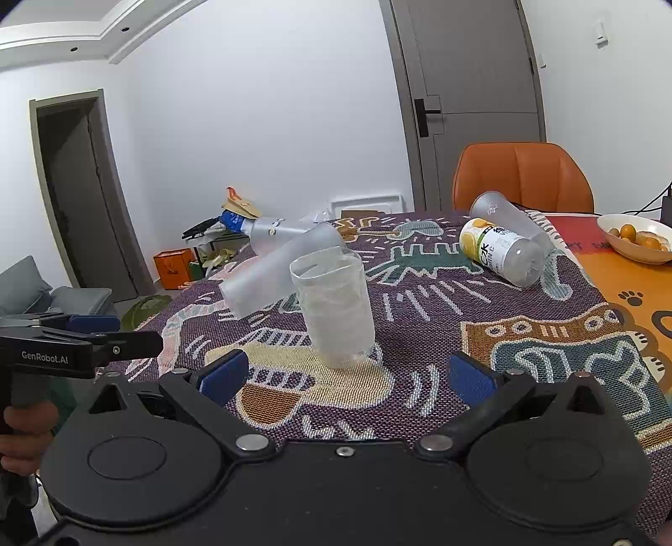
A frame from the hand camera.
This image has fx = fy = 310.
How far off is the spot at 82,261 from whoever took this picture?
2.49 m
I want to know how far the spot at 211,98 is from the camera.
1.81 m
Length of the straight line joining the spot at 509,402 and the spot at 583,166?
1.56 m
